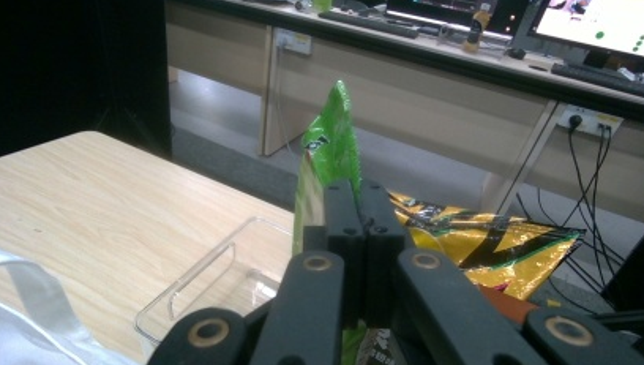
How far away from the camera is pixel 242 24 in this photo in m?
1.570

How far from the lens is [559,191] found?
1.337 meters

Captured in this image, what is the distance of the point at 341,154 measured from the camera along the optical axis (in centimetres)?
13.1

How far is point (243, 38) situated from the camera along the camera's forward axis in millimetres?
1601

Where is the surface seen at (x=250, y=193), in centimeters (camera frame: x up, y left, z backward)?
(-5.1, 32.5, -155.5)

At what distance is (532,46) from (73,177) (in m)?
1.732

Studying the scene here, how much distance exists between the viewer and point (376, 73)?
144.6 centimetres

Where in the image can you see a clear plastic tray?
[224,286]

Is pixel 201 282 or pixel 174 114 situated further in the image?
pixel 174 114

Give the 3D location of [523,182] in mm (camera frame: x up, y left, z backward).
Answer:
(0, -816, -1391)

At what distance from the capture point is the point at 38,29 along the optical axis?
3.661 feet

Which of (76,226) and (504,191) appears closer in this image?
(76,226)

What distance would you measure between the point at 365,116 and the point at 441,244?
1404 mm

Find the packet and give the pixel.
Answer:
(330, 154)

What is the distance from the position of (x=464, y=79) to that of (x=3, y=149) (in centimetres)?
165.4

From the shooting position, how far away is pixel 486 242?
207 mm

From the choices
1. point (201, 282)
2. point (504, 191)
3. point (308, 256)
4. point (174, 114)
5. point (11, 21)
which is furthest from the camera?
point (174, 114)

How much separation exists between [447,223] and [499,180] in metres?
1.535

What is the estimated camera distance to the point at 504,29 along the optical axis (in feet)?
4.877
